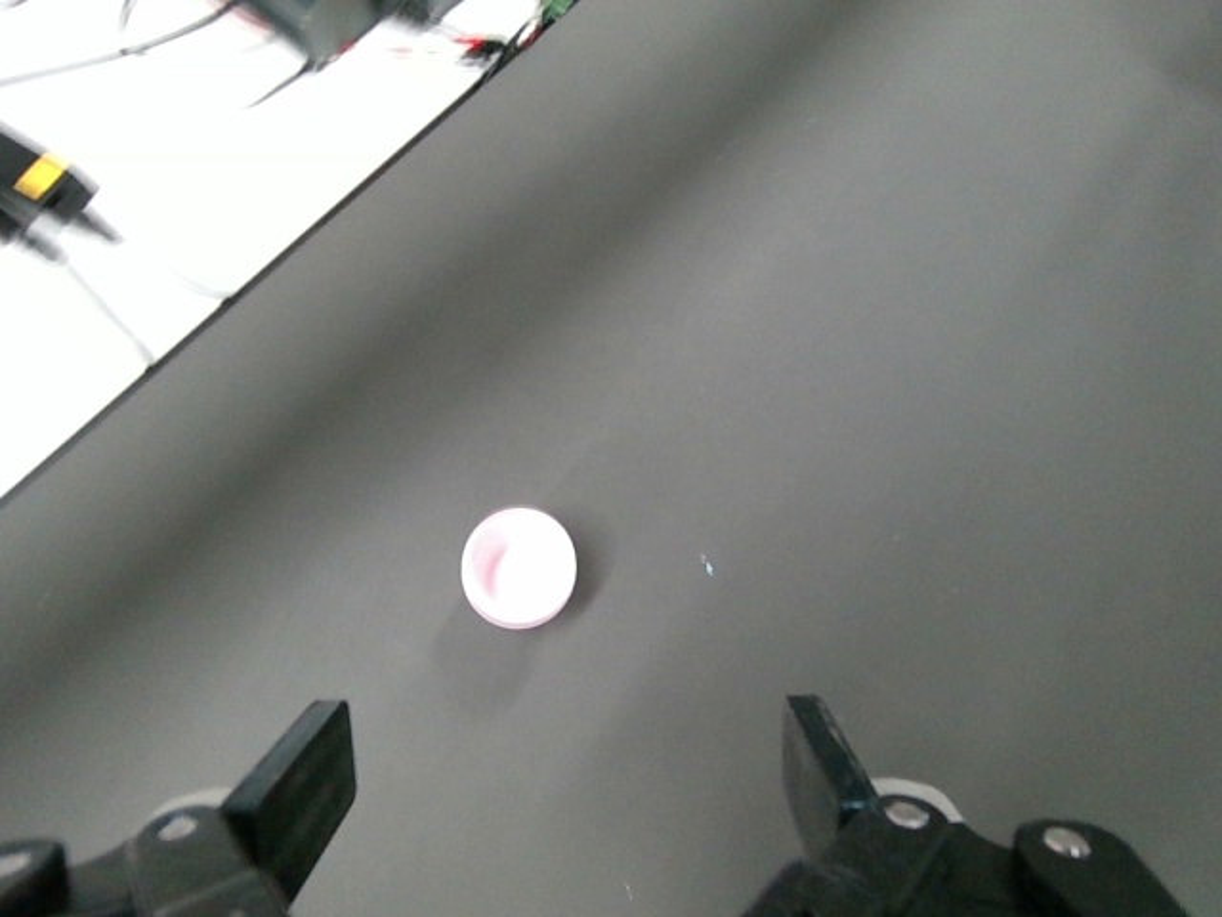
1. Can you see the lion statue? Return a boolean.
false
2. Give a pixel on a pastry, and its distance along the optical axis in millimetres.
not in view
3. Tell me how wide the pink cup is. No need to be exact.
77 mm
